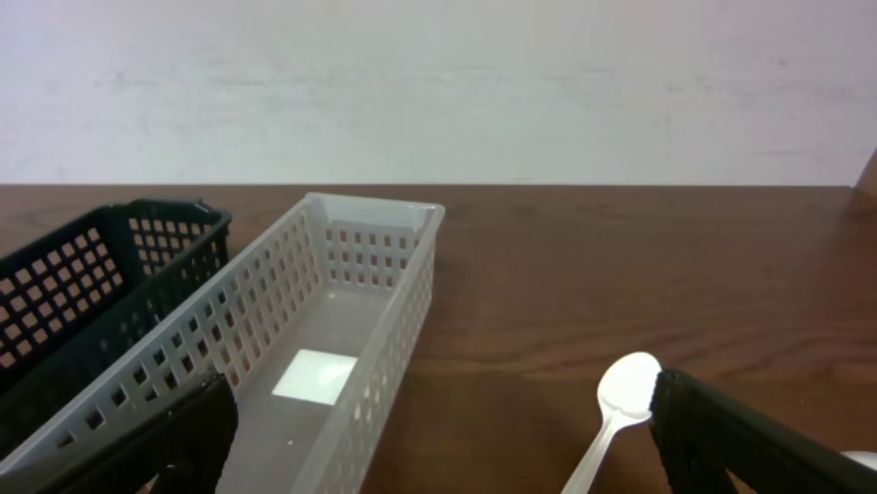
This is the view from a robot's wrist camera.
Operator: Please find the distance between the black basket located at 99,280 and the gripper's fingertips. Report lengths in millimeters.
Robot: 385 millimetres from the fingertips.
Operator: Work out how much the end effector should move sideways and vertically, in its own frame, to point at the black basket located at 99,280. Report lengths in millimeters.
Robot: Shift 278 millimetres left and 106 millimetres down.
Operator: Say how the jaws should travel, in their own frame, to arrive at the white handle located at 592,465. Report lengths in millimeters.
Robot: It's 93 millimetres right, 157 millimetres down and 113 millimetres forward in the gripper's frame.
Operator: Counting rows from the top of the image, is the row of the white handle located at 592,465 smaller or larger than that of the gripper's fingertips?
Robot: The row number is larger for the white handle located at 592,465.
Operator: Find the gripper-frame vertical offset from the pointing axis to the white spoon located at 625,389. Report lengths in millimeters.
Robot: The gripper's vertical error to the white spoon located at 625,389, expressed in its own frame, is 145 millimetres down.
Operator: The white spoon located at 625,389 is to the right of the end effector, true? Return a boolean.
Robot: true
